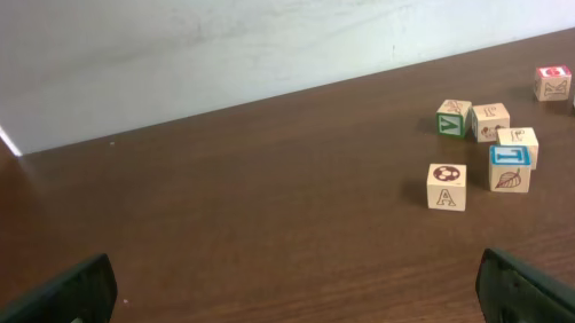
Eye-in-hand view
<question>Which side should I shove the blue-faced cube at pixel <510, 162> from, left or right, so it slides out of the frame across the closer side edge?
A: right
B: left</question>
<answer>B</answer>
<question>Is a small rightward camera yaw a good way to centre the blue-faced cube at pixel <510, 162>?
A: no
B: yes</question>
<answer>B</answer>
